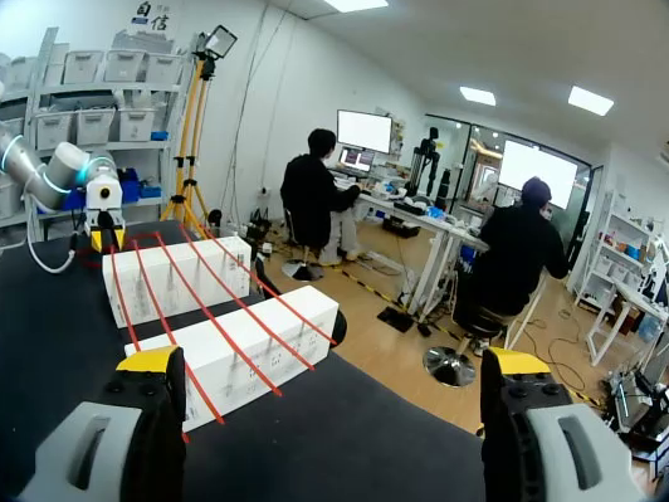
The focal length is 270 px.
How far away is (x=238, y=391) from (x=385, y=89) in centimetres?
480.8

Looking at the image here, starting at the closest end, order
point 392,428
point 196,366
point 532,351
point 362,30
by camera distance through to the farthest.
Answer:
point 196,366, point 392,428, point 532,351, point 362,30

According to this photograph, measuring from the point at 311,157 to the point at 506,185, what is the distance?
58.52 inches

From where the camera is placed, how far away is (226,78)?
79.81 inches

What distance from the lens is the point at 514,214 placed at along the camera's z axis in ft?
3.888

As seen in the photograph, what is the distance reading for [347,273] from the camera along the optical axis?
2.411m

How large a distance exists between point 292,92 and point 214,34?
1.611 metres

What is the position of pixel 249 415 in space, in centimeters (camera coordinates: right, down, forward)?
(-10.7, 21.2, 28.0)

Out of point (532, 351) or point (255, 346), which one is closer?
point (255, 346)

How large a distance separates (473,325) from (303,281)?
1.377 metres

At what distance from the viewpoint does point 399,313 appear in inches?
75.56

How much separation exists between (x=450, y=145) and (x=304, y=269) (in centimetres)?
472.3

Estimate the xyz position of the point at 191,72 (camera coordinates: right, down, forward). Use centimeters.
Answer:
(-106.4, -130.6, 142.2)

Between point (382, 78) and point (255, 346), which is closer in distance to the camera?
point (255, 346)

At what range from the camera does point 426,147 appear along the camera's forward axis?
11.682 feet

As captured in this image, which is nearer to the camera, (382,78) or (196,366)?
(196,366)

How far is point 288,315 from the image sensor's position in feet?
1.068

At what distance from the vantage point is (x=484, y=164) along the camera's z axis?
15.744 feet

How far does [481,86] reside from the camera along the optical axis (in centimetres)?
300.7

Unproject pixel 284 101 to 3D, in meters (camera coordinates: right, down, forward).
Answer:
(-0.572, -1.709, 2.661)

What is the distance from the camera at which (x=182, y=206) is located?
76.15 inches

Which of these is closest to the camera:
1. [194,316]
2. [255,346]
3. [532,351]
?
[255,346]

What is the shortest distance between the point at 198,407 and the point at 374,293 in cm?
199.6
